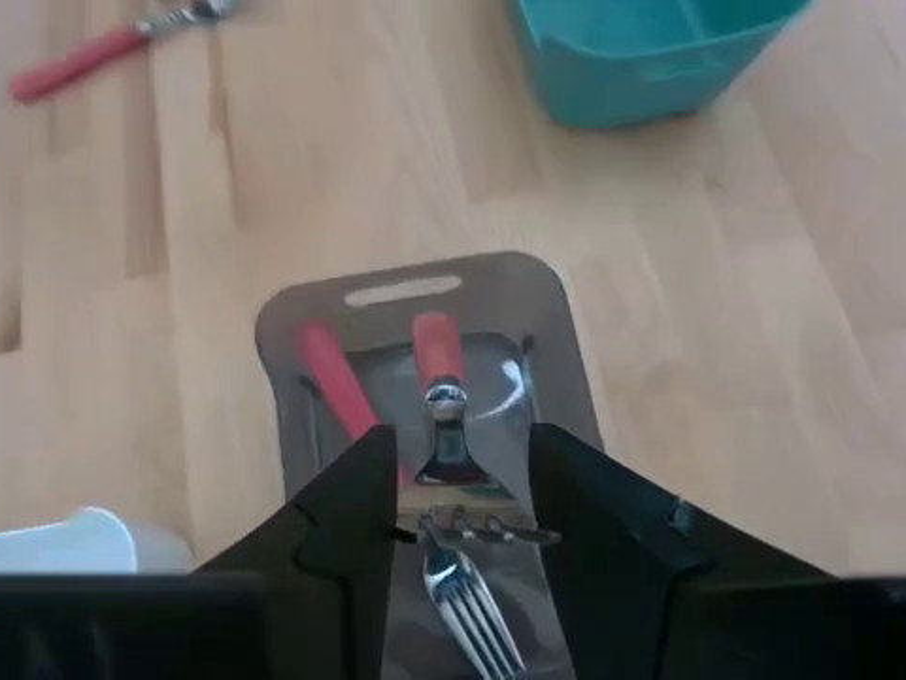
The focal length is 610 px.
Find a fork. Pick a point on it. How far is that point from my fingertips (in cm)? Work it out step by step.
Where the fingertips would meet: pixel (463, 445), depth ~ 10.9 cm
Fork: pixel (455, 584), depth ~ 29.9 cm
Forward = object depth - fingertip depth = 29.9 - 10.9 = 19.0 cm
Right of the fingertips ~ 1.5 cm
Down from the fingertips ~ 10.1 cm
Distance = sqrt(forward**2 + right**2 + down**2) = sqrt(19.0**2 + 1.5**2 + 10.1**2) = 21.6 cm
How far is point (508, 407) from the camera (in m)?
0.327
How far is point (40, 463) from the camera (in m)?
0.338
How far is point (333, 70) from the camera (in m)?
0.409
